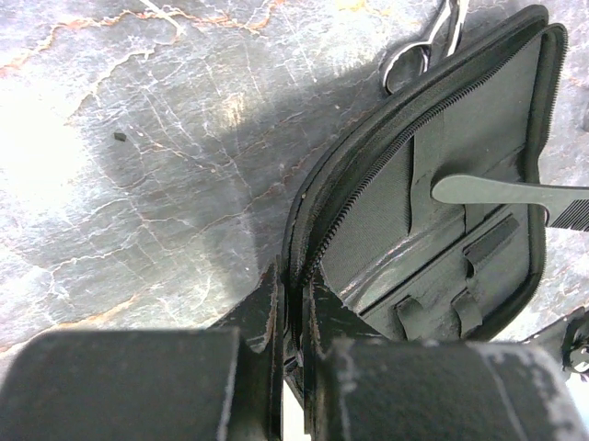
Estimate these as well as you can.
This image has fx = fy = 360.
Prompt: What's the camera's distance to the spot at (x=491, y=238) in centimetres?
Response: 24.6

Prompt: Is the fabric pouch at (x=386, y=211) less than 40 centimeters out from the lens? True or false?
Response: true

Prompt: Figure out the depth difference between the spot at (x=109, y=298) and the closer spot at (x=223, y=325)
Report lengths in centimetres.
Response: 7.6

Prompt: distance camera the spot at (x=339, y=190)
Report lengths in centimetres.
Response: 13.1

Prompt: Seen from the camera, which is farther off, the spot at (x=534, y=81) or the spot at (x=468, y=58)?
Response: spot at (x=534, y=81)

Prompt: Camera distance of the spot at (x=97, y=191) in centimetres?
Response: 14.1

